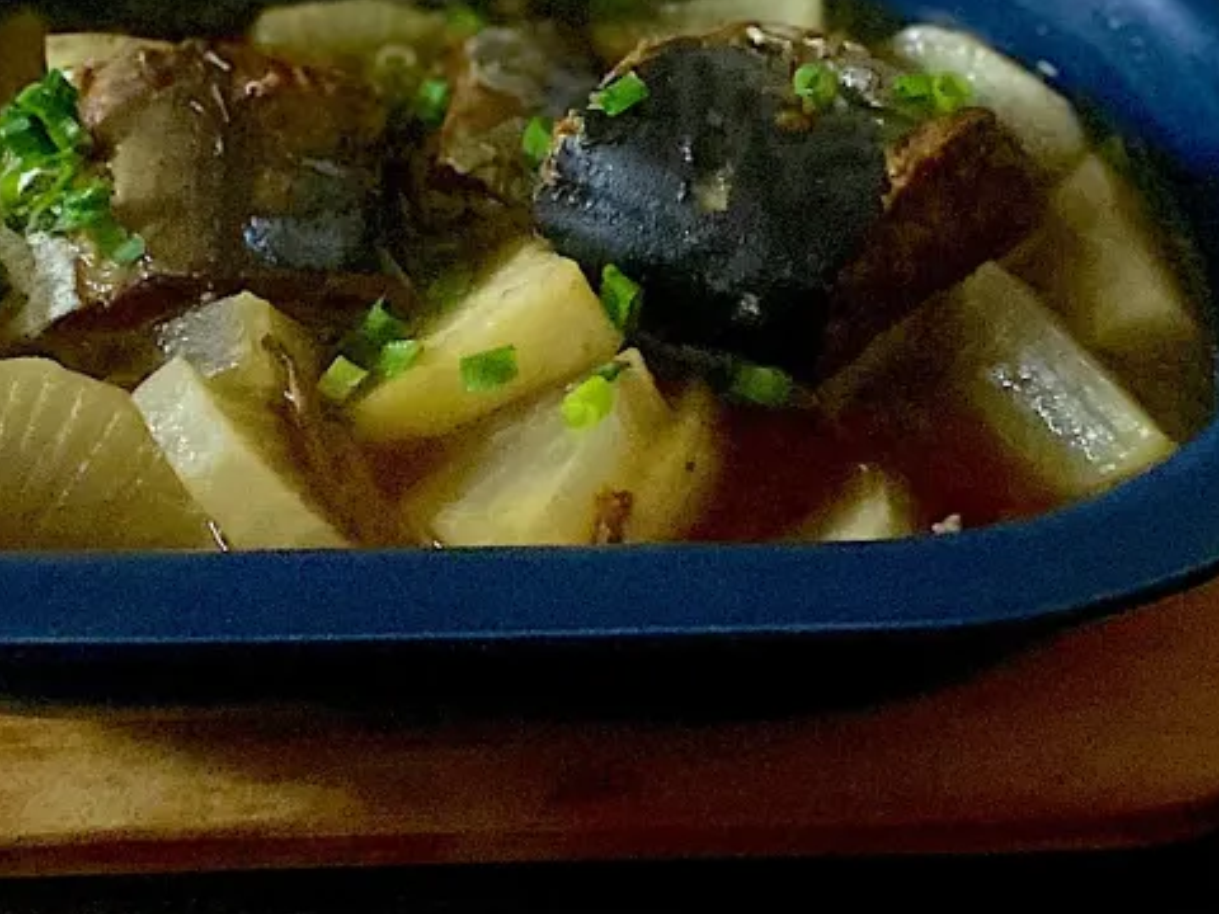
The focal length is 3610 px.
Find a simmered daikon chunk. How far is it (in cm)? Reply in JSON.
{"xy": [1004, 389], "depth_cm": 42.4}
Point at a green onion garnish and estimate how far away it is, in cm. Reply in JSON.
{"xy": [52, 171], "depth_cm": 43.1}
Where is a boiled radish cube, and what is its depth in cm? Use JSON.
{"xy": [46, 463], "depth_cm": 40.5}
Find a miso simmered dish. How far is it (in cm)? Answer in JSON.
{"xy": [425, 285], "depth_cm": 43.9}
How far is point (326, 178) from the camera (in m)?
0.437
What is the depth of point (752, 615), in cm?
36.3
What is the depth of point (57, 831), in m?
0.394
